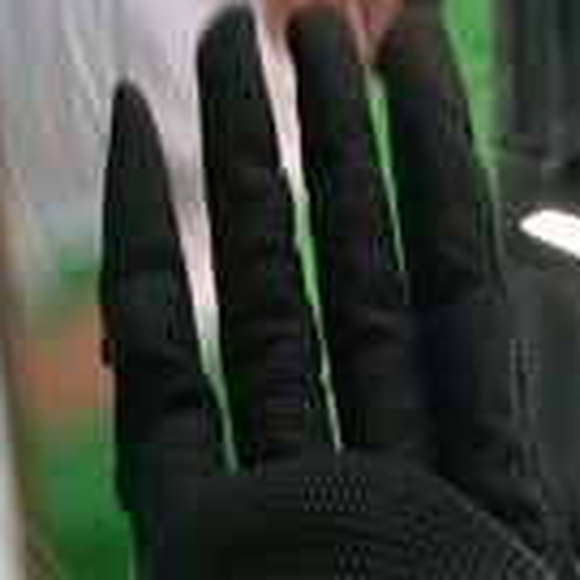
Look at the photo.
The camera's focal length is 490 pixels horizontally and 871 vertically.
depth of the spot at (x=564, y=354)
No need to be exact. 2.1 meters
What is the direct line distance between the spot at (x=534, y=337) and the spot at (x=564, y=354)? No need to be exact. 0.2 meters
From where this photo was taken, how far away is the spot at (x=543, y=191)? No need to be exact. 2.2 meters
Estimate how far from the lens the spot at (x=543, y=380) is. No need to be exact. 2.3 meters
